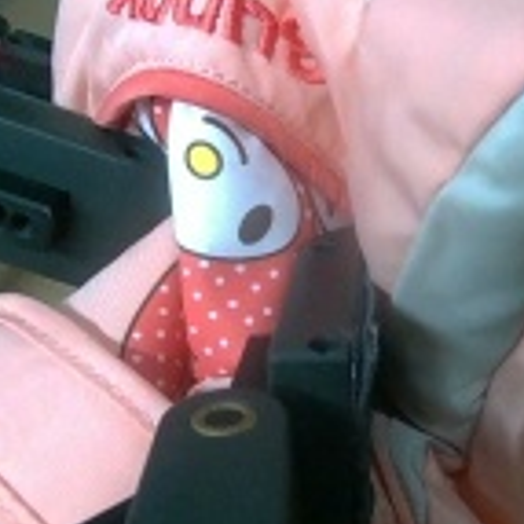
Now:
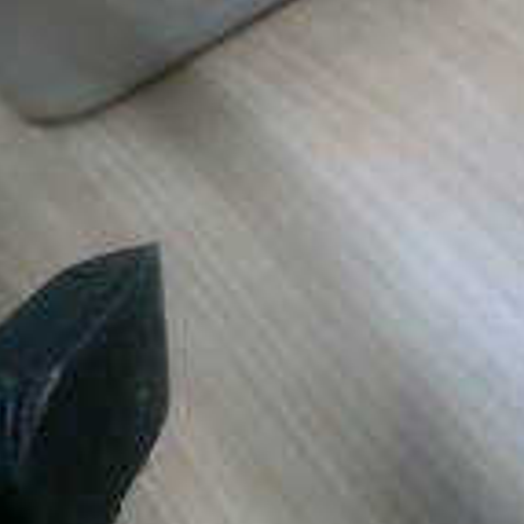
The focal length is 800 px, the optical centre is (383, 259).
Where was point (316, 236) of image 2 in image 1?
hidden
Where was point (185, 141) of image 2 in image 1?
hidden
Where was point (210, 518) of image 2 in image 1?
out of view
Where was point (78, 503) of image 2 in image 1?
on the gripper
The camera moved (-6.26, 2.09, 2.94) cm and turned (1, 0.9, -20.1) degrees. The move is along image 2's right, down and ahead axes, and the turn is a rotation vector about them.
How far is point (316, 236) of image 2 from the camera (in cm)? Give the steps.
In image 1: hidden, so can't triangulate
Depth ~ 21.0 cm
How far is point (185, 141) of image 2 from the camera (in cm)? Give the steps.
In image 1: hidden, so can't triangulate
Depth ~ 23.6 cm
